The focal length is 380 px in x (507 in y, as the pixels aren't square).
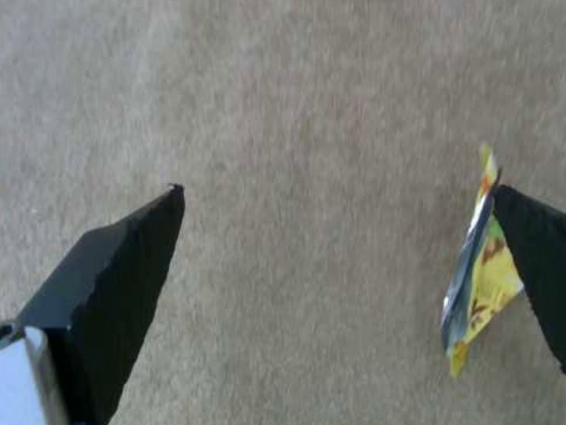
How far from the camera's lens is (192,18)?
0.401 m

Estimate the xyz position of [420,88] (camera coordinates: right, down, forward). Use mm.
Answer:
(115, -78, 306)

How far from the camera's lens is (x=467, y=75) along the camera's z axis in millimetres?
295

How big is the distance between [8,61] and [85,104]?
142 mm

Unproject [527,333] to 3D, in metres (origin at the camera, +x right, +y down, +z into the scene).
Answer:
(0.168, 0.063, 0.248)

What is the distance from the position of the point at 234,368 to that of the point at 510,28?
305 millimetres

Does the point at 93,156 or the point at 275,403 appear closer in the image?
the point at 275,403

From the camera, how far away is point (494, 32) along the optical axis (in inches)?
11.59

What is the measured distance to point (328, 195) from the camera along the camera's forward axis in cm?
31.5

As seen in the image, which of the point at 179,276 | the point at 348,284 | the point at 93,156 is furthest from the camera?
the point at 93,156

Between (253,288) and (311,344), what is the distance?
0.196ft

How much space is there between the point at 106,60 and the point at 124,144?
0.087 metres

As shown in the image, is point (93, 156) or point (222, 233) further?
point (93, 156)

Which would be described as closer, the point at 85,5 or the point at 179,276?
the point at 179,276

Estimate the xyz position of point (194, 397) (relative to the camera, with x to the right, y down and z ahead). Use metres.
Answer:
(-0.072, 0.114, 0.319)

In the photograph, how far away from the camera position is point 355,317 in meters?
0.288

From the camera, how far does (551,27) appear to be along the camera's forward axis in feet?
0.919

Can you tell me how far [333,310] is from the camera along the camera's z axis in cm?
29.5

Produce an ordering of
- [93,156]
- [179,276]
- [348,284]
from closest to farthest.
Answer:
[348,284] → [179,276] → [93,156]

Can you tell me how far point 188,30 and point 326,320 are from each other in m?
0.266

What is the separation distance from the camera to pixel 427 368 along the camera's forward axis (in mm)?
265

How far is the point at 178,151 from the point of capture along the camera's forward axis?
373mm

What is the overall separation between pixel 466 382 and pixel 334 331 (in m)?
0.098
